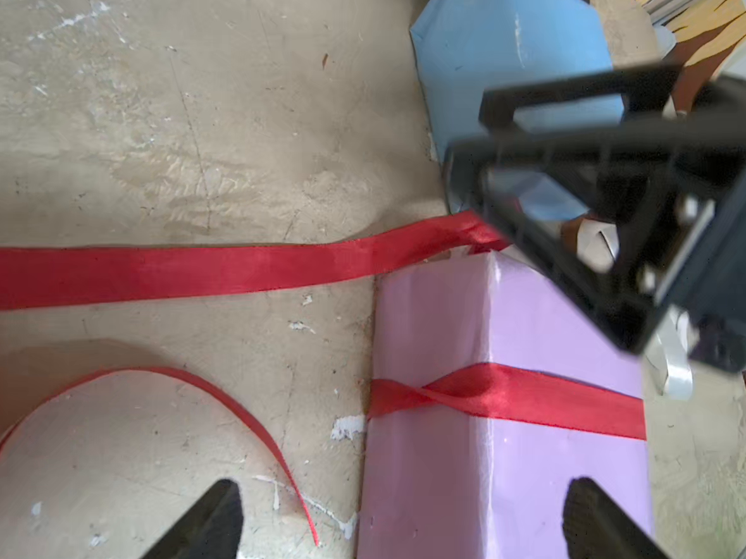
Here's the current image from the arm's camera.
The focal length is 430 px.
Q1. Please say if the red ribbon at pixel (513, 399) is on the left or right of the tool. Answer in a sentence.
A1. With respect to the fingers, the red ribbon at pixel (513, 399) is located on the right.

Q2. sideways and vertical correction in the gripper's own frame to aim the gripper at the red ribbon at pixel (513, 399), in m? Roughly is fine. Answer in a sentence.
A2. The alignment correction needed for the red ribbon at pixel (513, 399) in the tool frame is 0.04 m to the right and 0.03 m down.

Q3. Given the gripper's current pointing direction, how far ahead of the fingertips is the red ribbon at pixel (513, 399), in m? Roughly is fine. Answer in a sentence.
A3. The approach-axis offset between the TCP and the red ribbon at pixel (513, 399) is 0.06 m.

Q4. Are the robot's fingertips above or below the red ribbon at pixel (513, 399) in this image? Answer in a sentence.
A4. The robot's fingertips appear below the red ribbon at pixel (513, 399) in the image.

